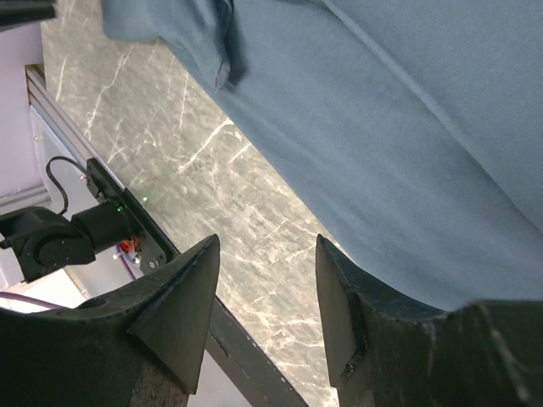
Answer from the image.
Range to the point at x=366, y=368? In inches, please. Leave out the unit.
2.4

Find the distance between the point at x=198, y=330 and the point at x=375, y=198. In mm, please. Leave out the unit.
158

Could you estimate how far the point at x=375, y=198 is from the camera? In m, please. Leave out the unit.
0.230

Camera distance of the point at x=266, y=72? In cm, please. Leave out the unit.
24.6

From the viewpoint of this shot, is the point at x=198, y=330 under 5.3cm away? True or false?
false

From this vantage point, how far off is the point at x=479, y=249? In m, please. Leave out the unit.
0.198

